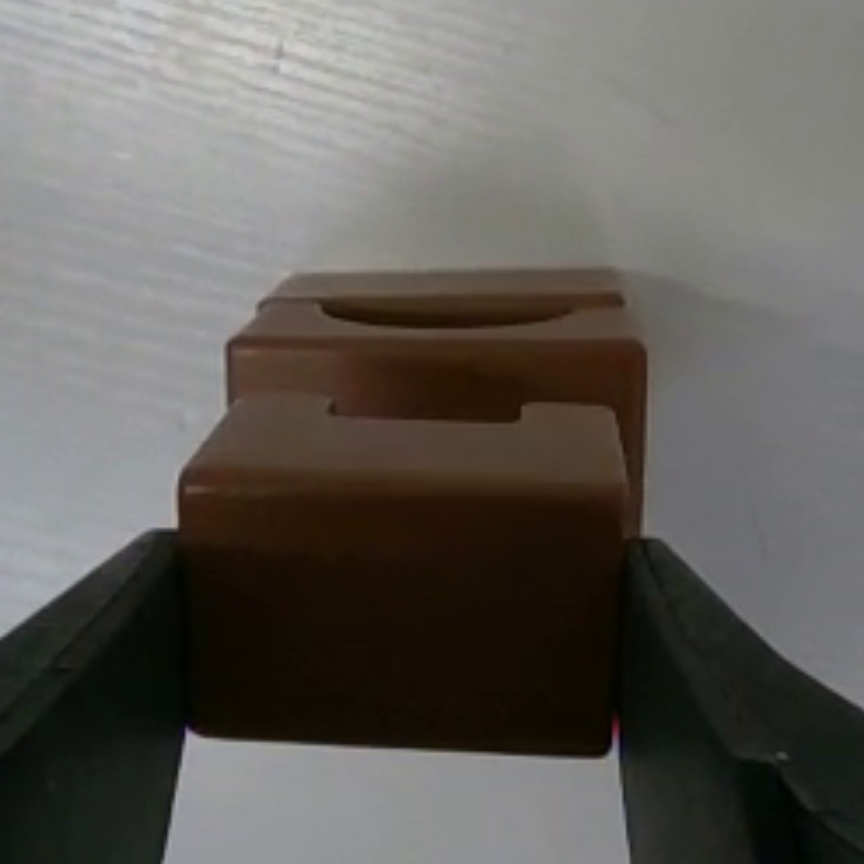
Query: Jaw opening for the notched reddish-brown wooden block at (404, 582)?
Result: 0.042 metres
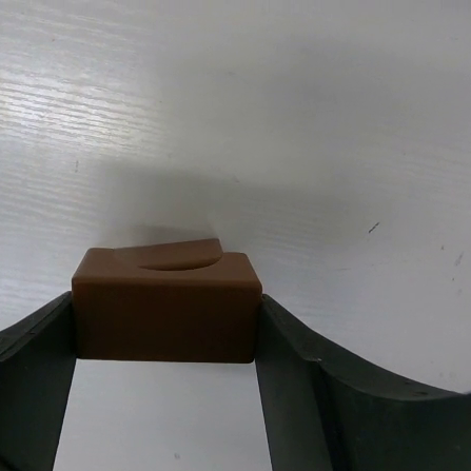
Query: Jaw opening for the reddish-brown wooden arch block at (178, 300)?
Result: 0.059 metres
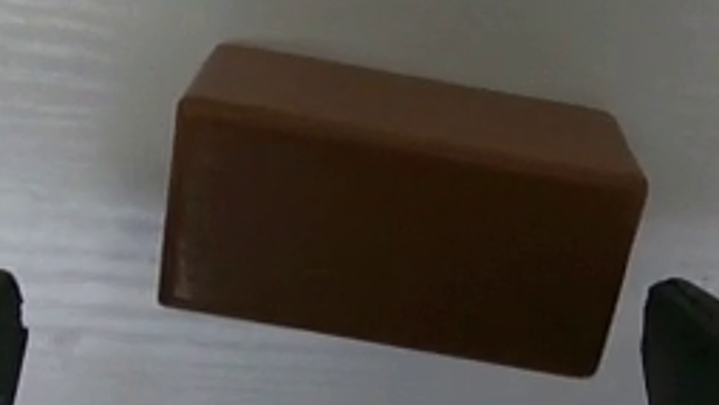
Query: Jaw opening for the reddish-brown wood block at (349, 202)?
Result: 0.037 metres
